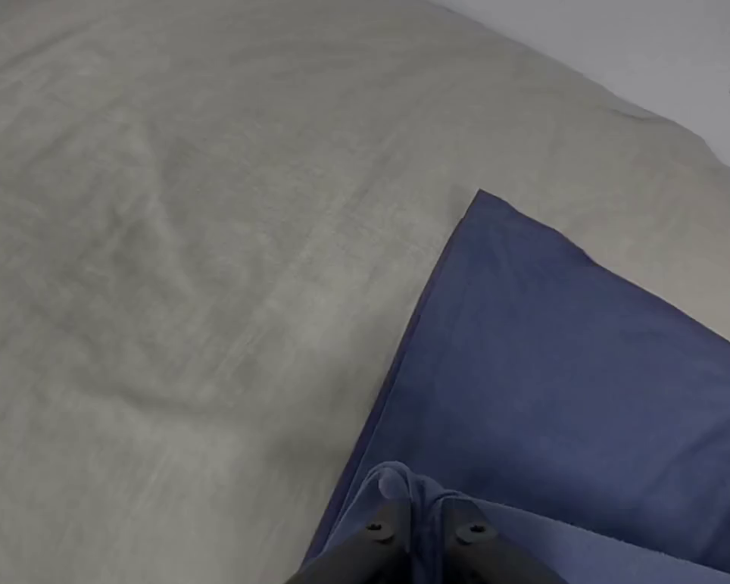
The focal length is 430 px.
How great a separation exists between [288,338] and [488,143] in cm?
29.5

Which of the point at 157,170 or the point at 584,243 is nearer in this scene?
the point at 157,170

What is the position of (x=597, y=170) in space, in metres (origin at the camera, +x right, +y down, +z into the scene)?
(0.268, -0.148, 0.440)

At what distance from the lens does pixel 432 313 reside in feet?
0.835

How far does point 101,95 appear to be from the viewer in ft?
1.072

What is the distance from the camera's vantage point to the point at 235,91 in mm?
362

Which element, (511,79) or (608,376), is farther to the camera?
(511,79)

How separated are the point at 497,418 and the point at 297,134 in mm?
264

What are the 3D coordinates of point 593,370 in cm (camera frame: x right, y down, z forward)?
(15.1, 5.2, 25.4)

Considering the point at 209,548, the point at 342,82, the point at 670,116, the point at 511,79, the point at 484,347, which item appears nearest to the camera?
the point at 209,548

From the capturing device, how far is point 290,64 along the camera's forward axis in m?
0.417

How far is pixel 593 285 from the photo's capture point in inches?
11.92

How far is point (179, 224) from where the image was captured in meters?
0.258

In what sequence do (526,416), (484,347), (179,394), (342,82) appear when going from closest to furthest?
(179,394) → (526,416) → (484,347) → (342,82)

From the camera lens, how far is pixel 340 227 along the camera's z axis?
0.283 metres

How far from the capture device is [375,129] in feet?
1.201

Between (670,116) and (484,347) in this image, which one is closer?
(484,347)

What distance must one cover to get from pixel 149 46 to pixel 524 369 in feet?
1.612

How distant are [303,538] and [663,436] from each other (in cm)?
24.1

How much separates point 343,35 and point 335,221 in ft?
1.197

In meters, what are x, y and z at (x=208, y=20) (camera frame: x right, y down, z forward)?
(-0.211, -0.348, 0.465)

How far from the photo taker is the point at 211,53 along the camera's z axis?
404mm

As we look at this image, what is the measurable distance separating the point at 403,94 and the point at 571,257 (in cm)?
24.7
